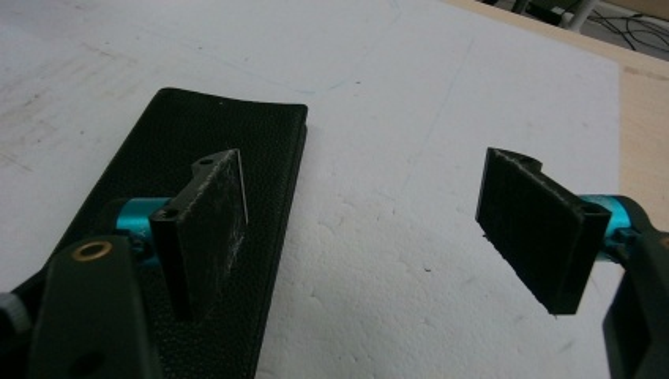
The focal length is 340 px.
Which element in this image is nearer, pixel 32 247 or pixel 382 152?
pixel 32 247

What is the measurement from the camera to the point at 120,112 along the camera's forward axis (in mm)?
214

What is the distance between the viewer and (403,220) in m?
0.185

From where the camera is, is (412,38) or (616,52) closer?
(412,38)

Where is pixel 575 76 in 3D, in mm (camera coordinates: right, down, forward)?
(198, -92, 280)

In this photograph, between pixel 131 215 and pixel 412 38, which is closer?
pixel 131 215

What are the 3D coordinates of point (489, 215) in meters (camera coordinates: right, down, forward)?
(0.051, 0.009, 0.112)

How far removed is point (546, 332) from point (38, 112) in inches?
11.99

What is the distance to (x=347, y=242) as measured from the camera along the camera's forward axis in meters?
0.175

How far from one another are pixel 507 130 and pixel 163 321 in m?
0.230

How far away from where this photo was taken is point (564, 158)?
22.3 centimetres

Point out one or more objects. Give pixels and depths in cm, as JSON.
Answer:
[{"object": "case", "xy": [270, 157], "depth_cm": 17.9}]

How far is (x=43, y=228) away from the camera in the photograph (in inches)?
6.51

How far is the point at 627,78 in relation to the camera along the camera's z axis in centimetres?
28.6

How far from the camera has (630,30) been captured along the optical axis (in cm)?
172.6

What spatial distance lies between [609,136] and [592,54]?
0.360 feet

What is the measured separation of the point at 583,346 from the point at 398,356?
3.37 inches

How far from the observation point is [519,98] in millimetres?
256
